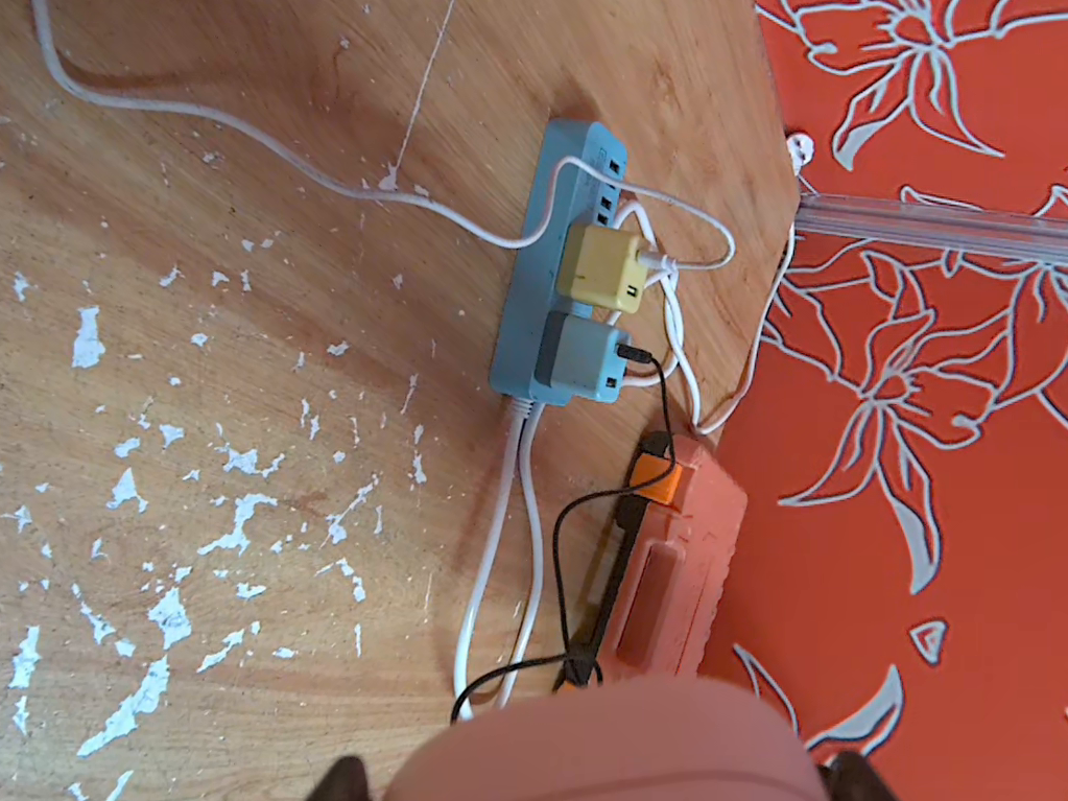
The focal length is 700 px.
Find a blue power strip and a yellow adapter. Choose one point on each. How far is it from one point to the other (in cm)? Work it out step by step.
Blue power strip: at (587, 202), depth ≈ 41.8 cm
Yellow adapter: at (600, 276), depth ≈ 39.0 cm
Difference across the image ≈ 4.6 cm
Depth difference = 41.8 − 39.0 = 2.8 cm
Straight-line distance = √(difference across the image² + depth difference²) = √(4.6² + 2.8²) = 5.4 cm
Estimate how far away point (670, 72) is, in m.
0.53
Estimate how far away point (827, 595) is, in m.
0.79
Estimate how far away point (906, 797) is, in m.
0.69
